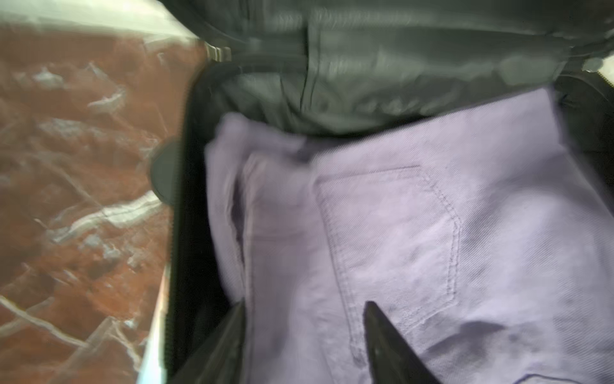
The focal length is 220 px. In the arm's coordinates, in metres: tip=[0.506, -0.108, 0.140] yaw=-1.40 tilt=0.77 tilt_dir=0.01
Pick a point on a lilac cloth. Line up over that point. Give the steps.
Lilac cloth: at (448, 219)
Where the gripper would land: (284, 285)
Error right in the image ~ 0.142 m
Error up in the image ~ 0.055 m
Image right, in the arm's axes = (cos(yaw), sin(yaw)) = (cos(-1.40), sin(-1.40)) = (0.170, -0.985)
Image up, in the arm's axes = (-sin(yaw), cos(yaw)) = (0.985, 0.170)
Move = error right * image right + error up * image up = 0.142 * (0.170, -0.985) + 0.055 * (0.985, 0.170) = (0.078, -0.131) m
New position = tip + move = (0.506, -0.108) + (0.078, -0.131) = (0.584, -0.239) m
Distance to move = sqrt(0.078**2 + (-0.131)**2) = 0.152 m
Lined up before the move (within 0.02 m)? 0.152 >= 0.02, so no
